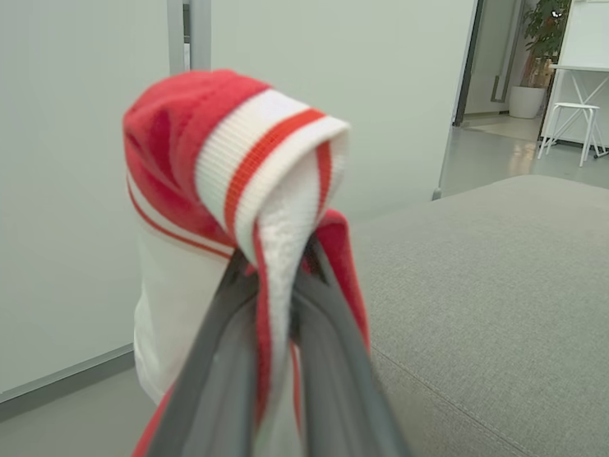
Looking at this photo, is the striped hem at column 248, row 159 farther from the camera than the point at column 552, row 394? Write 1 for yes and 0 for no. 0
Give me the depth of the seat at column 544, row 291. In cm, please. ~60.3 cm
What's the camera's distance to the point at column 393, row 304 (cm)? ~56.0 cm
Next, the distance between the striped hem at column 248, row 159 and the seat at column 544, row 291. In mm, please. ~644 mm
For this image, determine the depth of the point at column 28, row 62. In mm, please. ~543 mm
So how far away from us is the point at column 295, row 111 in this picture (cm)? ~7.6 cm
